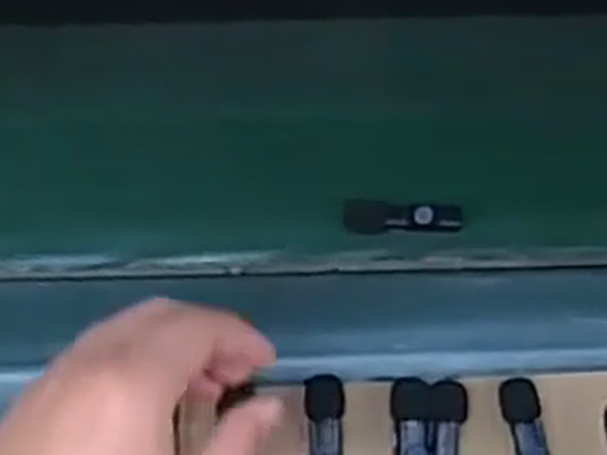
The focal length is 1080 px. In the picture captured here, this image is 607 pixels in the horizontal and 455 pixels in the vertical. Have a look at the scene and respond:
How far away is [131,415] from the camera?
0.348 meters

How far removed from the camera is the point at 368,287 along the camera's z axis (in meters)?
0.609

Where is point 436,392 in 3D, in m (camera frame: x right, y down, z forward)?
(0.066, 0.080, 0.537)

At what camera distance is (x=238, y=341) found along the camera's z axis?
1.298 ft

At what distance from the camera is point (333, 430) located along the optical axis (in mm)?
542

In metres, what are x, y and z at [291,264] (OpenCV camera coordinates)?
(-0.006, 0.020, 0.623)

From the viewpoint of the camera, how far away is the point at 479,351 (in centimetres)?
59.7

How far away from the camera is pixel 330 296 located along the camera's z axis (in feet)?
1.999

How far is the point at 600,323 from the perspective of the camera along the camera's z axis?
60.7 cm

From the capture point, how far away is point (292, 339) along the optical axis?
0.605 meters

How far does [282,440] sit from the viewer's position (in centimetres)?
54.8

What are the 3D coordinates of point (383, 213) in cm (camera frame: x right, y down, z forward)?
(4.6, -0.9, 61.2)
